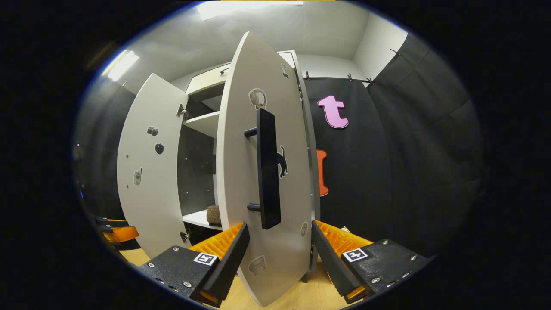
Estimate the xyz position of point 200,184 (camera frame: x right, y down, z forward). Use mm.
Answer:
(-366, 143, 583)

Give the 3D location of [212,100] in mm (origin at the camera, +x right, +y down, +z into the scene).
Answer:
(-320, -332, 587)

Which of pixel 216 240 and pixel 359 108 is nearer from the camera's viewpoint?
pixel 216 240

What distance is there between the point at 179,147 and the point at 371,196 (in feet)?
3.28

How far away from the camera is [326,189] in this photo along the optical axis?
711 mm

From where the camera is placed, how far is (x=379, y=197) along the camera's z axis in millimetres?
603

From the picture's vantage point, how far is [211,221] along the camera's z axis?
0.37 m

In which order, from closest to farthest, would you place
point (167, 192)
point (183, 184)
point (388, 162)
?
point (167, 192)
point (183, 184)
point (388, 162)

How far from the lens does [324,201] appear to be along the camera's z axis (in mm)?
703

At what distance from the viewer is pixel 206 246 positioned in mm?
82

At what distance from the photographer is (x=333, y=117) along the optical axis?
73.6 centimetres

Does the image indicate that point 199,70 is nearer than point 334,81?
No

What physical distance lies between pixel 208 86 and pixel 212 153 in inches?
16.08

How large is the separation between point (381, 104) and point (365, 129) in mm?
253

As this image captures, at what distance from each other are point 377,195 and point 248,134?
814 mm

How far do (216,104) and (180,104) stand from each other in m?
0.24

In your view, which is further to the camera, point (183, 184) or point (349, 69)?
point (349, 69)

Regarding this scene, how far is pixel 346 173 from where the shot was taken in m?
0.69

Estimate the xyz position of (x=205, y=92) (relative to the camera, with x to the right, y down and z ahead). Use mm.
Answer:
(-316, -338, 495)

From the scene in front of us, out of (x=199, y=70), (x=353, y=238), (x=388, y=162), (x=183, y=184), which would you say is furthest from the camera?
(x=199, y=70)

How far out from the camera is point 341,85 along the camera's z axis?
2.480ft

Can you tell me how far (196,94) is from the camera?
1.625 feet

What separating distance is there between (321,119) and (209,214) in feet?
2.55
